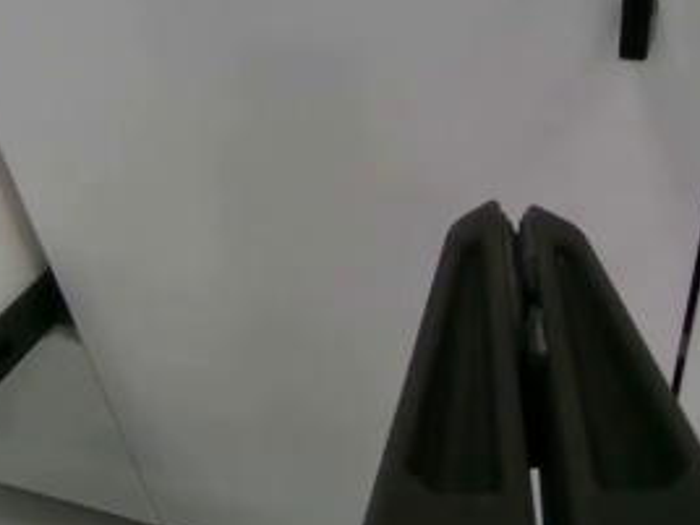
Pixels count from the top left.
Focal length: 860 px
- Need depth of the spot at pixel (x=152, y=395) from the camera.
1. 616 millimeters
2. 1212 millimeters
- 1
- Check whether the distance from the camera to the spot at pixel (x=364, y=395) is below 300 millimeters.
1. Yes
2. No
- 2
- What is the depth value of the spot at pixel (x=651, y=186)?
1. 703 millimeters
2. 361 millimeters
3. 2657 millimeters
4. 1367 millimeters
- 2
- Guess how far the spot at pixel (x=124, y=455) is from the lens.
1. 442 millimeters
2. 689 millimeters
3. 1075 millimeters
- 2
- The spot at pixel (x=19, y=453) and the spot at pixel (x=669, y=265): which one is nearer to the camera?
1. the spot at pixel (x=19, y=453)
2. the spot at pixel (x=669, y=265)
- 2
- is the spot at pixel (x=356, y=61) closer than 200 millimeters to the camera
1. No
2. Yes
- 1
